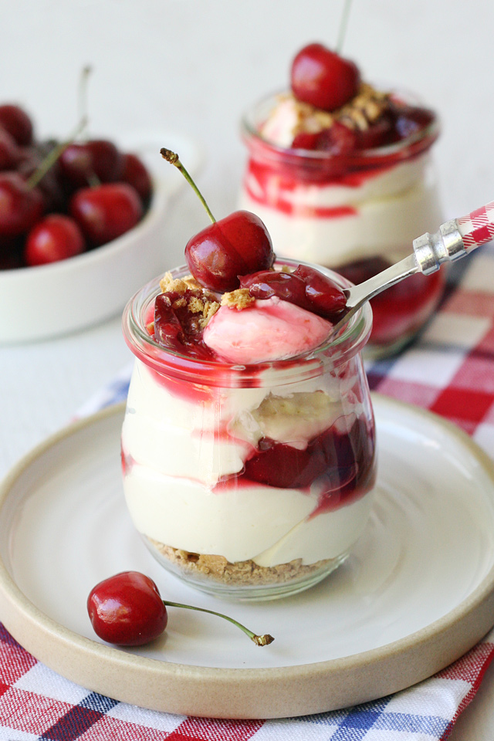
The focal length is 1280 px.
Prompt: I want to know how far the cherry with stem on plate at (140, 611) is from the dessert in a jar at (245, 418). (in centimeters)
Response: 6.3 cm

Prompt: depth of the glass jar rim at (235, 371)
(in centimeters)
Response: 34.2 cm

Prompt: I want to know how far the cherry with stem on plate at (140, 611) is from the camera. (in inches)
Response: 14.2 in

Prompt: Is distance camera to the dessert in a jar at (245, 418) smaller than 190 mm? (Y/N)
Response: N

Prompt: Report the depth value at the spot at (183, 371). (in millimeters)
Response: 350 mm

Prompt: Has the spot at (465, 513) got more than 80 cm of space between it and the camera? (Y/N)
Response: N

